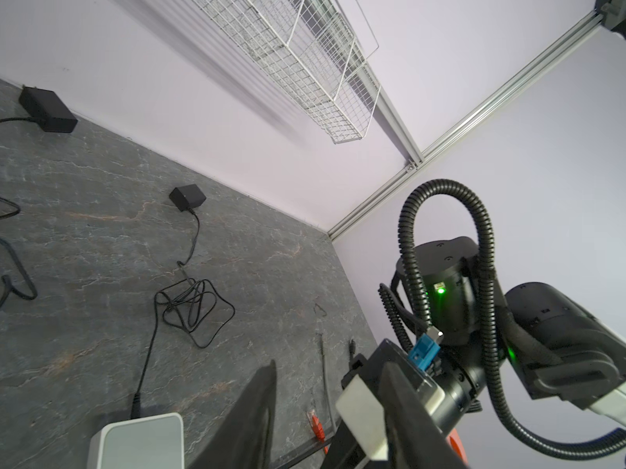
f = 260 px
Point column 388, row 33 or point column 532, row 273: which one is nearer the camera? Pretty sure it's point column 388, row 33.
hey which is further back, point column 246, row 280 or point column 54, row 438 It would be point column 246, row 280.
Can you measure point column 219, row 265 to point column 35, row 418? A rough figure will do. Around 270 millimetres, point to point.
So how far away from us is point column 35, row 418 in this picture? A rough figure will do. 226 millimetres or so.
How far does point column 219, row 265 lie from the point of view of this shot? A rough figure will do. Somewhere near 474 millimetres.
Estimate depth: point column 587, row 382. A rough figure will do. That's 183 millimetres.
